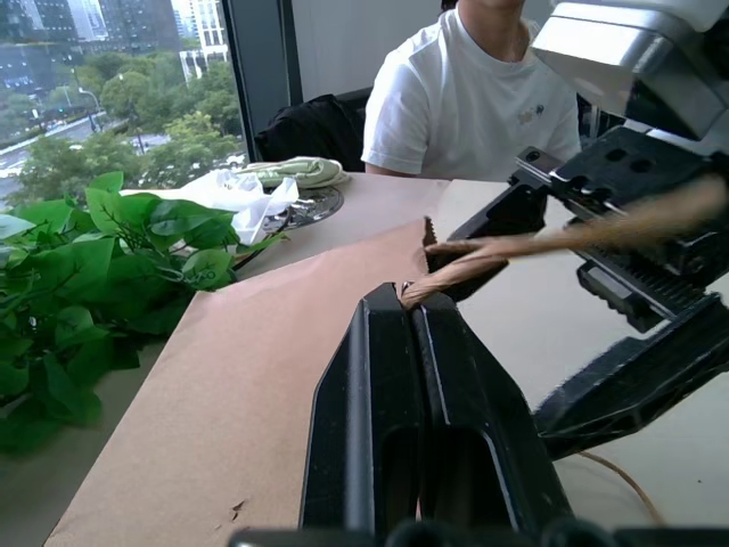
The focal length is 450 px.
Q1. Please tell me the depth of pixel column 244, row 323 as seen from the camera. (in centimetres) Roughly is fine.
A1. around 20 centimetres

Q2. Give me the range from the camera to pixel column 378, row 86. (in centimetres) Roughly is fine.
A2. around 84 centimetres

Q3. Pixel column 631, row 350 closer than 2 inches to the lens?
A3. no

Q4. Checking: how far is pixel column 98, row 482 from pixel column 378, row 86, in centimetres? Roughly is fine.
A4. around 83 centimetres

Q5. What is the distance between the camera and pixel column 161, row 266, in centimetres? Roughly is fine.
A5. around 38 centimetres

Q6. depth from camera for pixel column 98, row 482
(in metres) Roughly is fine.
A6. around 0.15 metres

